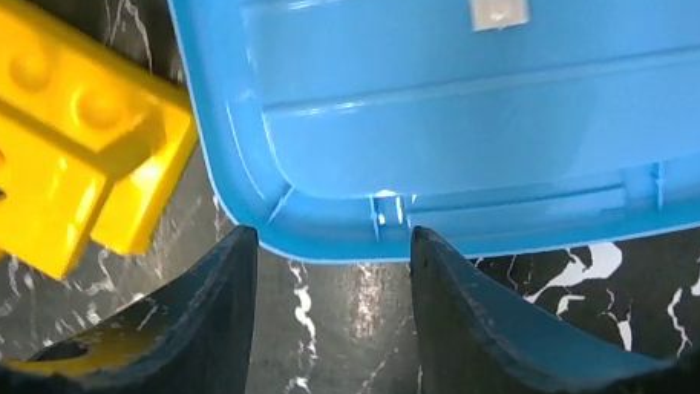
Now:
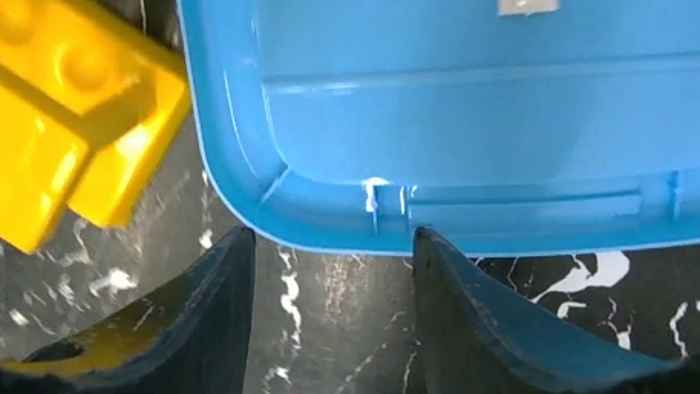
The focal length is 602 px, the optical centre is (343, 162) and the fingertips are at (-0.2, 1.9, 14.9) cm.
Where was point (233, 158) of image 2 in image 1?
[240, 182]
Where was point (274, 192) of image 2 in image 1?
[280, 211]
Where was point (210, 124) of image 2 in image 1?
[216, 152]
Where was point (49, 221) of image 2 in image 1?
[75, 250]
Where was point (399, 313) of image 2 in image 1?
[407, 317]
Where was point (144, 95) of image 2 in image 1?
[154, 130]
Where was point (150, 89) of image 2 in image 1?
[160, 124]
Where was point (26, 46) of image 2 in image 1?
[44, 92]
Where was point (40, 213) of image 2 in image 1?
[67, 242]
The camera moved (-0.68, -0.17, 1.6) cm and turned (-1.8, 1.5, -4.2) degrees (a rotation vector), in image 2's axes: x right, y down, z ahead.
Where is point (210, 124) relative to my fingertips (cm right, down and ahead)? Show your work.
Match in image 1: (216, 152)
Lens distortion: small
With the camera's turn undone = (216, 152) rotated by (1.8, -1.5, 4.2) degrees = (201, 123)
Parallax in x = 201 - 210 = -9 px, too small to triangulate
Estimated depth ≈ 22.4 cm
Right of the camera = (x - centre x) × depth / focal length = (210 - 343) × 22.4 / 602 = -4.9 cm
Down from the camera = (y - centre y) × depth / focal length = (124 - 162) × 22.4 / 602 = -1.4 cm
Offset = (right, down, depth) - fingertips = (-4.9, -1.4, 22.4) - (-0.2, 1.9, 14.9) = (-4.7, -3.3, 7.5) cm
Between the fingers? no
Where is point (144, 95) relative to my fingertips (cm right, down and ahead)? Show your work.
Match in image 1: (154, 130)
Lens distortion: small
With the camera's turn undone = (154, 130) rotated by (1.8, -1.5, 4.2) degrees = (140, 96)
Parallax in x = 140 - 144 = -4 px, too small to triangulate
Estimated depth ≈ 21.5 cm
Right of the camera = (x - centre x) × depth / focal length = (144 - 343) × 21.5 / 602 = -7.1 cm
Down from the camera = (y - centre y) × depth / focal length = (95 - 162) × 21.5 / 602 = -2.4 cm
Offset = (right, down, depth) - fingertips = (-7.1, -2.4, 21.5) - (-0.2, 1.9, 14.9) = (-6.9, -4.3, 6.6) cm
Between the fingers? no
